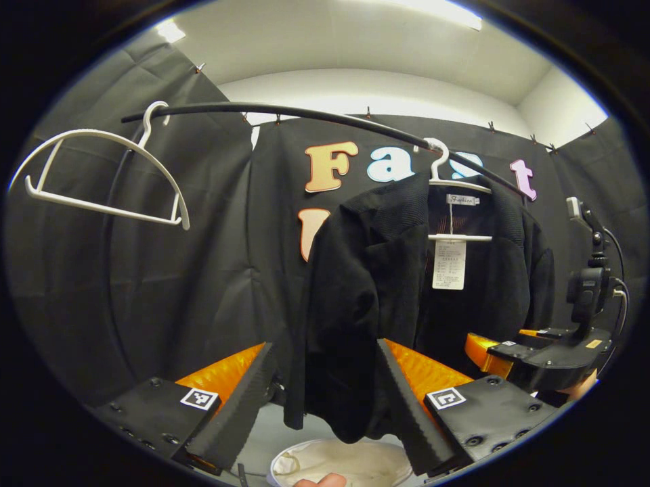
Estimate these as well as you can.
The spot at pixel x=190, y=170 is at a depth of 0.70 metres.
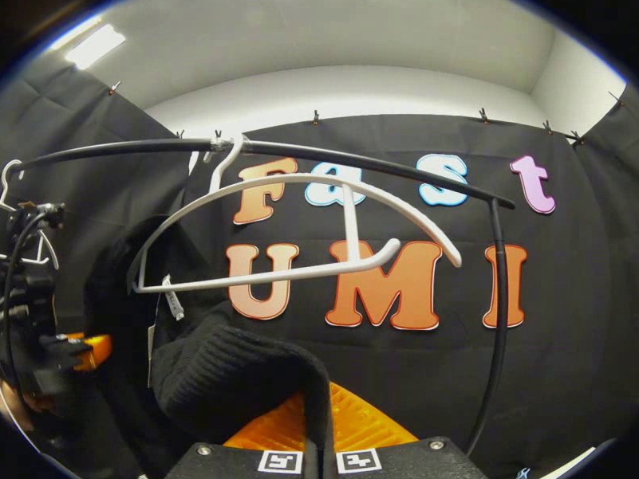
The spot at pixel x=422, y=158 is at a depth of 0.87 metres.
